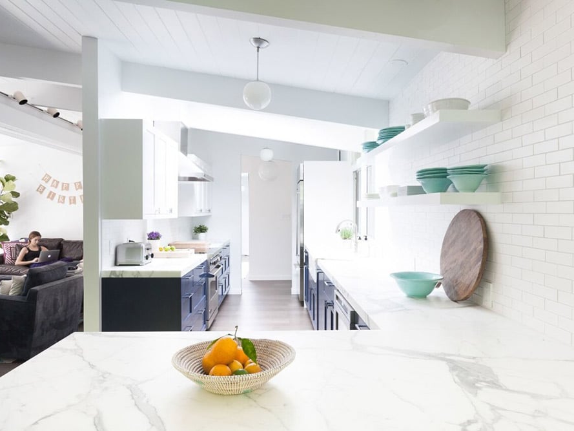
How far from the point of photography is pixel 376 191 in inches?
189

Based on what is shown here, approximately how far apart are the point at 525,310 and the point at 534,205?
1.58 feet

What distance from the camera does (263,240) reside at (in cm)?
913

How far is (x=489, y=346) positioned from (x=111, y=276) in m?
2.93

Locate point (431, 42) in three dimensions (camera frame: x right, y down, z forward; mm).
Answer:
(714, -851, 2101)

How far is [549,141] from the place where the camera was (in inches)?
69.4

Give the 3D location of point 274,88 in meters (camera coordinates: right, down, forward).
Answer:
(-0.13, -1.26, 4.24)

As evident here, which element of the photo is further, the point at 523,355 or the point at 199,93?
the point at 199,93

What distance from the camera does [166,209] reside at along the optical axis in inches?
170

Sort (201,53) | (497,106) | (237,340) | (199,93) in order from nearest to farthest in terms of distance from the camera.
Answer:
(237,340) < (497,106) < (201,53) < (199,93)

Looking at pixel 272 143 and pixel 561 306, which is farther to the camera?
pixel 272 143

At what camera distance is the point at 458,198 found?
211cm

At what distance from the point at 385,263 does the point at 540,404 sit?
2.97m

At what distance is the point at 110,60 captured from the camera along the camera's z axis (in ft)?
12.0

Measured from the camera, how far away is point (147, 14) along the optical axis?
2.87 meters

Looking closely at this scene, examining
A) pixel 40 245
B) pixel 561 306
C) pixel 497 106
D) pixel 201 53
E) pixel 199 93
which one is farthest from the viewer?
pixel 40 245

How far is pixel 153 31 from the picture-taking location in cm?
316

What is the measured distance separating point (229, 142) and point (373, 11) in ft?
19.2

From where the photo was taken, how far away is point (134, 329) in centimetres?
353

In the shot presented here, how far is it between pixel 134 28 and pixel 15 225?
7.24 m

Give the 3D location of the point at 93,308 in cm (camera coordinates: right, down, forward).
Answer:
(-158, 76, 346)

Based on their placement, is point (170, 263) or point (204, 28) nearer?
point (204, 28)

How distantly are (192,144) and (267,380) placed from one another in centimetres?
687
